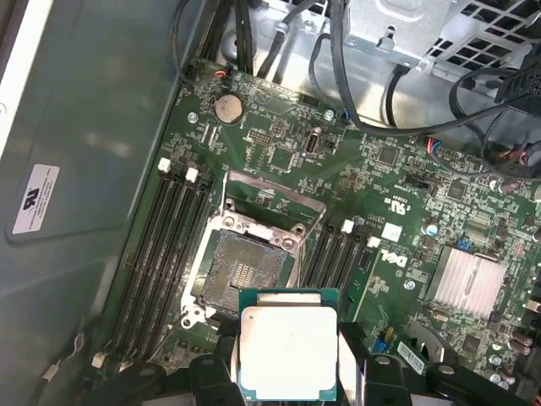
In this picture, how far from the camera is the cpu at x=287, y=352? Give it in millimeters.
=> Around 144 mm
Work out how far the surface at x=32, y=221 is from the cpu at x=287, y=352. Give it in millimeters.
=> Around 124 mm
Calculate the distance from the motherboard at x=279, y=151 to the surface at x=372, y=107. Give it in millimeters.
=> Around 84 mm
